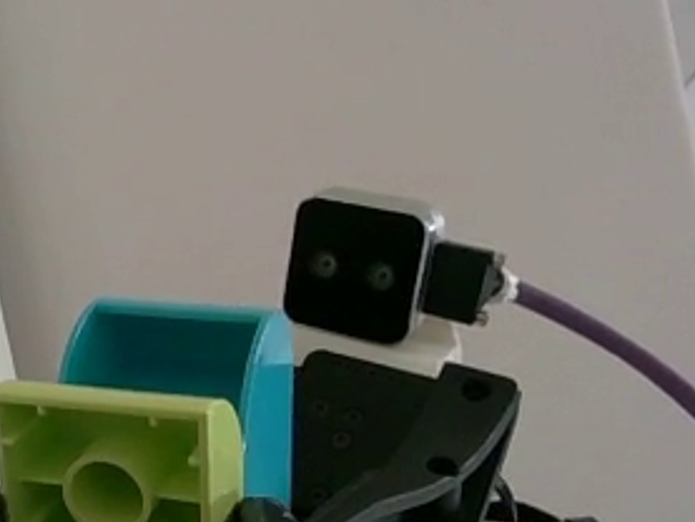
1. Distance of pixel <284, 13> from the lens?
Somewhere near 31.9in.
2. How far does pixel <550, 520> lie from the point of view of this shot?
13.0in or so.
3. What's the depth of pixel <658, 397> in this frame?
Depth: 30.9in.
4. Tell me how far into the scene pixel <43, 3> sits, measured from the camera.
Estimated at 32.1in.
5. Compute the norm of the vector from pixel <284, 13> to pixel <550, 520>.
Just about 22.3in.
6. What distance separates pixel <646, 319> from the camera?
That's 31.0in.
